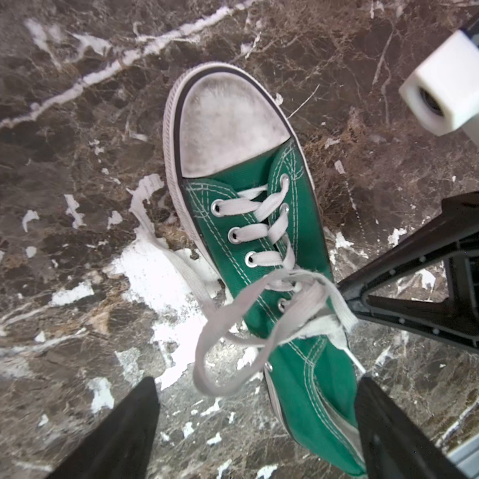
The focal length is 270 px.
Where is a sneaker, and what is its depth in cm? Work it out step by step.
Location: (239, 180)
Opposite edges: (236, 67), (285, 428)
Size in the image = √((285 - 236)² + (428 - 67)²) = 364 px
True size ≈ 22.4 cm
Depth = focal length · true size / size in the image = 270 · 22.4 / 364 = 16.6 cm
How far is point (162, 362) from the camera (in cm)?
19.3
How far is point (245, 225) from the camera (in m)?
0.16
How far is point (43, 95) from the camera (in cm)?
16.0
